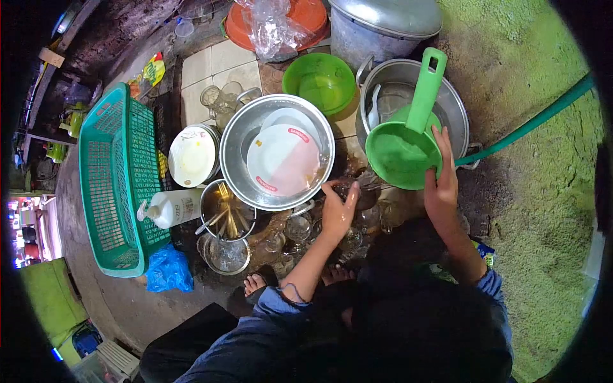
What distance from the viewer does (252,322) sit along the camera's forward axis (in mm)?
273

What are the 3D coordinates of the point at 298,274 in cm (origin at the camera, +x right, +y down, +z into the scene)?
(-2.4, 17.2, 36.0)

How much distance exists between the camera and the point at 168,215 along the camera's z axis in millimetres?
419

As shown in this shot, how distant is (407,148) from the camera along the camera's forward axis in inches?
15.04

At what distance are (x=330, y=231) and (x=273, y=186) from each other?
0.212m

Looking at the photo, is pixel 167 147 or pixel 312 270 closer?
pixel 312 270

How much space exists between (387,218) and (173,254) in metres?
0.741

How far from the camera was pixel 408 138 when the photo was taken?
386 mm

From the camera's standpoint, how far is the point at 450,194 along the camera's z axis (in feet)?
0.825

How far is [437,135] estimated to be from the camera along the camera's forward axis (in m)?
0.252

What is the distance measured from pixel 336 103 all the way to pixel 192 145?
0.514m

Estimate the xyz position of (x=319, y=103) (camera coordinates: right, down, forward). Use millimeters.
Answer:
(31, -291, 638)

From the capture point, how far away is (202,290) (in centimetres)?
57.2

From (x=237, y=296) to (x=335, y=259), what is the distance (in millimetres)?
372

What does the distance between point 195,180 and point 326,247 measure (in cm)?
46.3

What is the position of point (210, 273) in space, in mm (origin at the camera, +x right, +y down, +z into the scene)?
(-384, 330, 629)

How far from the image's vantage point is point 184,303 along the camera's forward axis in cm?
56.7

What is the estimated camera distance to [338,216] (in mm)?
415

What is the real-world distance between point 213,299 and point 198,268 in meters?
0.137
